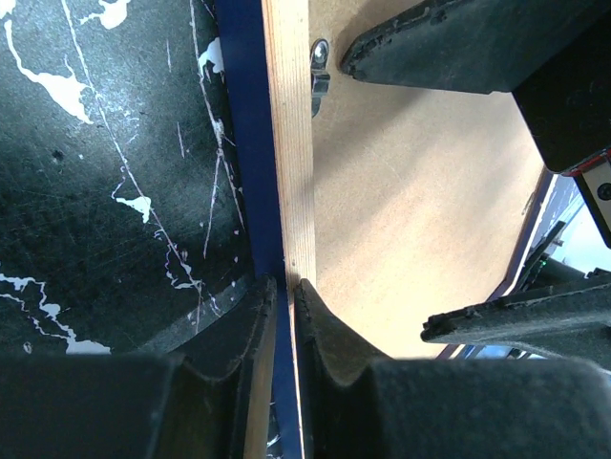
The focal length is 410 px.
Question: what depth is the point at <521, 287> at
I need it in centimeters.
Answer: 60.6 cm.

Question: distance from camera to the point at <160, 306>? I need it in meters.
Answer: 0.131 m.

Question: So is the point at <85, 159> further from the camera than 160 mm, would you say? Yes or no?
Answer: No.

